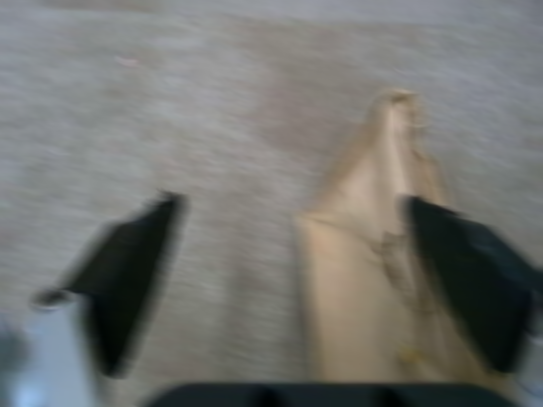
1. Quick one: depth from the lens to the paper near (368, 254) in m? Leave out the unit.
0.166
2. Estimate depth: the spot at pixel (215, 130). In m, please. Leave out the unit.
0.237
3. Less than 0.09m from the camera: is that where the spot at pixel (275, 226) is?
No.
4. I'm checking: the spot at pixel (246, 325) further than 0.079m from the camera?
Yes.
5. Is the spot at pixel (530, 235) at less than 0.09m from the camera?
No.
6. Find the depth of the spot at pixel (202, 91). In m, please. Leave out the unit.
0.259
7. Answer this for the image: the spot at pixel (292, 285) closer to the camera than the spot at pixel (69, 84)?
Yes.
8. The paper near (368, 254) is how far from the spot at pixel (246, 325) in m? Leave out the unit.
0.080
